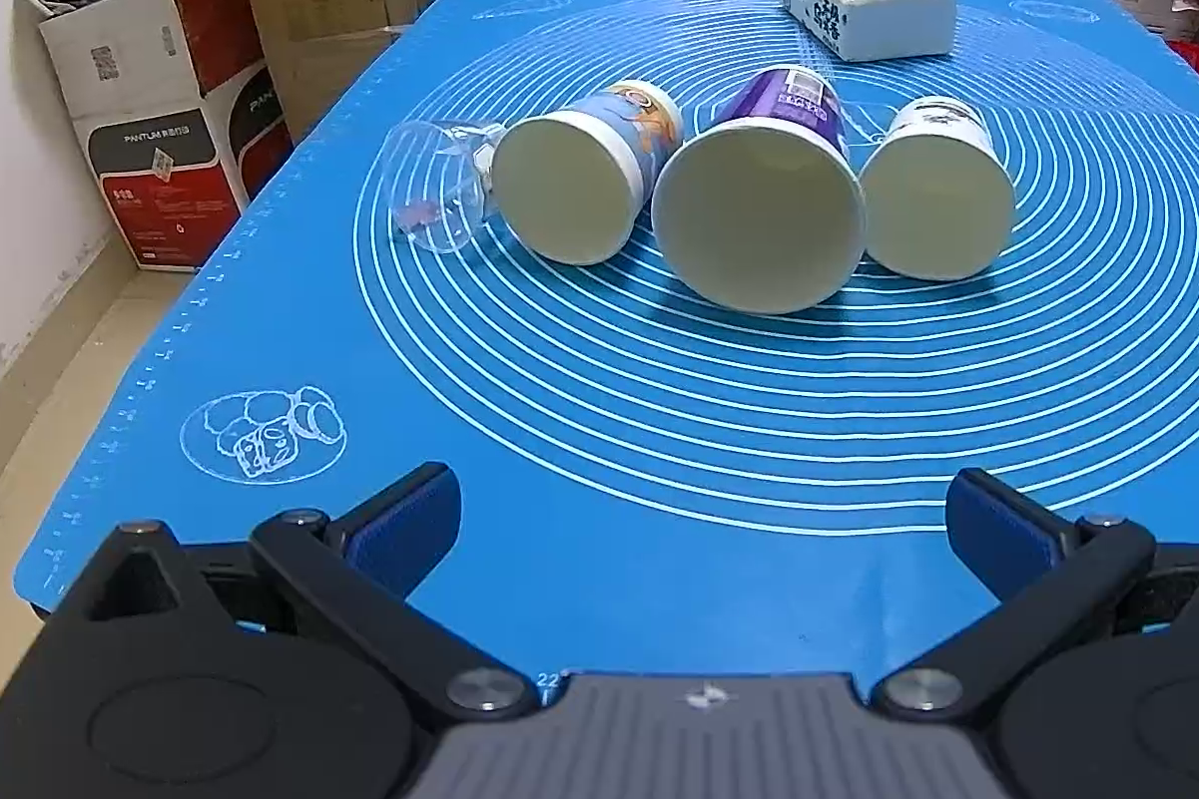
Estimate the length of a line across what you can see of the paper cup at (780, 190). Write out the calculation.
Actual size ≈ 7.7 cm
Edge pixels: (653, 220), (853, 173)
Size in pixels = √((853 − 653)² + (220 − 173)²) = 205 px
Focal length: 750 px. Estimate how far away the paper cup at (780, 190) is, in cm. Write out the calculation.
Distance from the camera = focal length × actual size / size in pixels = 750 × 7.7 / 205 = 28.2 cm
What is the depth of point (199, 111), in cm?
85.3
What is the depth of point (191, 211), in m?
0.971
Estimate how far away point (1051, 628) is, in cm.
6.6
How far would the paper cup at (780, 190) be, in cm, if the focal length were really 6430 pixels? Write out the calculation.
Distance from the camera = focal length × actual size / size in pixels = 6430 × 7.7 / 205 = 241.5 cm
